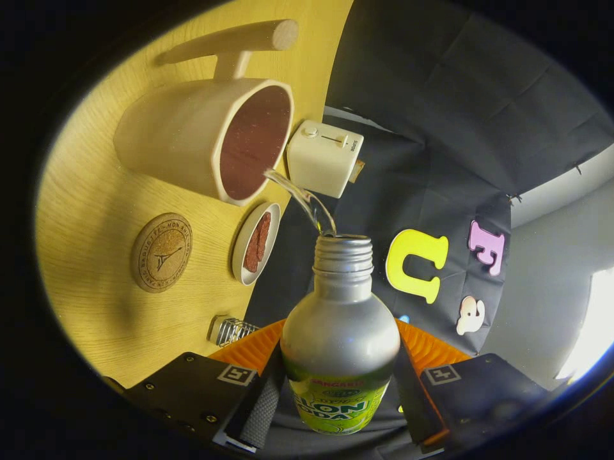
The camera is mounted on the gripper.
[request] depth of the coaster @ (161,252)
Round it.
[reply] approximately 16 cm
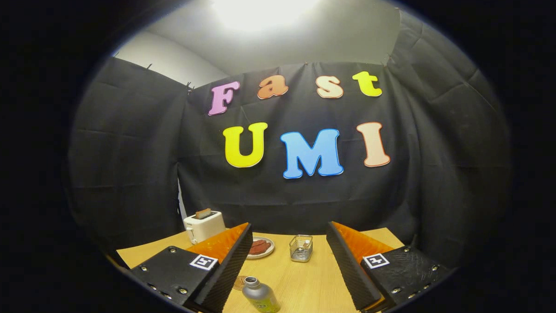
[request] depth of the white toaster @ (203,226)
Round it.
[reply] approximately 55 cm
